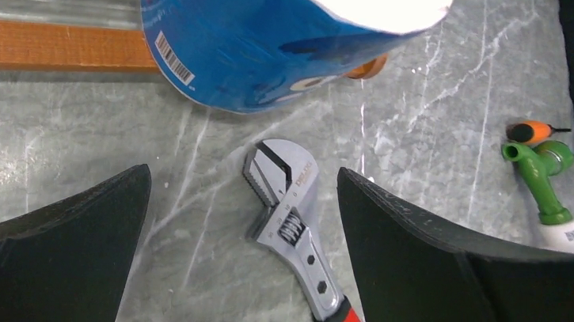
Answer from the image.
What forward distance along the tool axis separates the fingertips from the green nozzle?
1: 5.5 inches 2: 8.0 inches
1
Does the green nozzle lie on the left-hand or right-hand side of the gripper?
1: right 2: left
1
